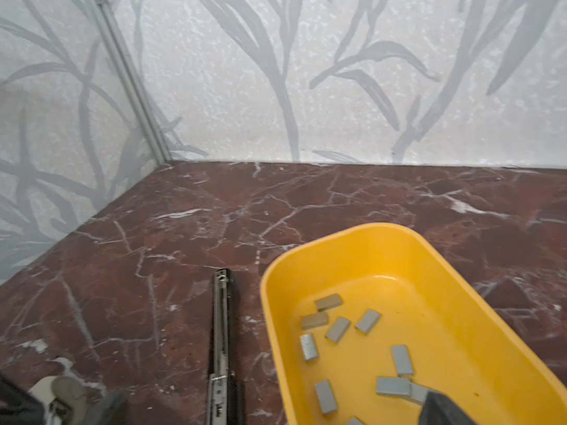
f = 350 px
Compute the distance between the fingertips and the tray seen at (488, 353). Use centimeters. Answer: 24.9 cm
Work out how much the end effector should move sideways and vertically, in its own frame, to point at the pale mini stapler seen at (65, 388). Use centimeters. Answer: 14.1 cm left, 12.9 cm down
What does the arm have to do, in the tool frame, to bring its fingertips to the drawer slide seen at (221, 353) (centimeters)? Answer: 4.5 cm left, 18.9 cm down, 18.9 cm forward
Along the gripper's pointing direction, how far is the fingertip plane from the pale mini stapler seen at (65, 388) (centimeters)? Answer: 10.7 cm
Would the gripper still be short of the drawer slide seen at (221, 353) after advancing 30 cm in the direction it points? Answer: nope
